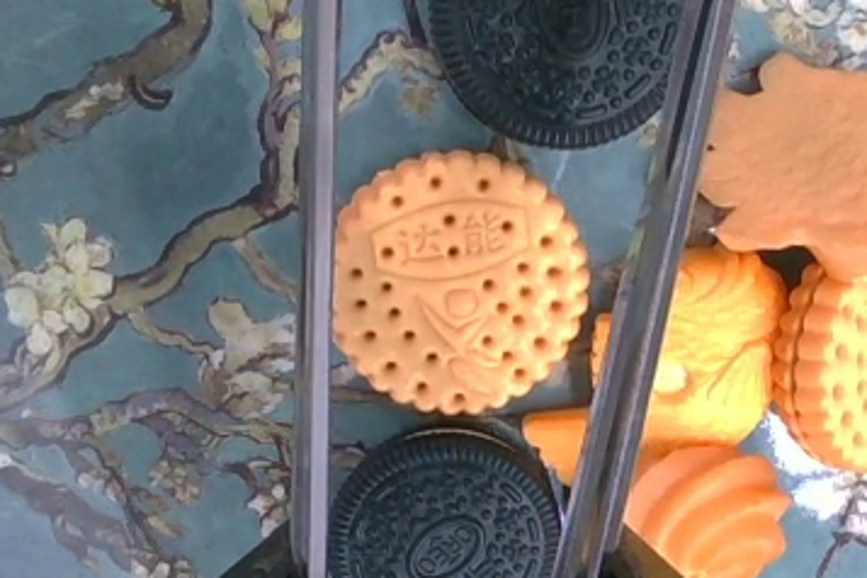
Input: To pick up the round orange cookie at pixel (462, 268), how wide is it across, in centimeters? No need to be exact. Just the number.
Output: 4
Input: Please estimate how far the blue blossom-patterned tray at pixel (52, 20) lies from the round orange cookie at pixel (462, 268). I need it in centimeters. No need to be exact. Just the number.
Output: 8
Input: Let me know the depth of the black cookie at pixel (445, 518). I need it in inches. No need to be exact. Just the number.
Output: 7
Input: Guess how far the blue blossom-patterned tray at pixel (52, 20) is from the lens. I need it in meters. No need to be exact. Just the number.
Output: 0.17
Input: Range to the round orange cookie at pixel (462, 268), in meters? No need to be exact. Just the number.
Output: 0.17
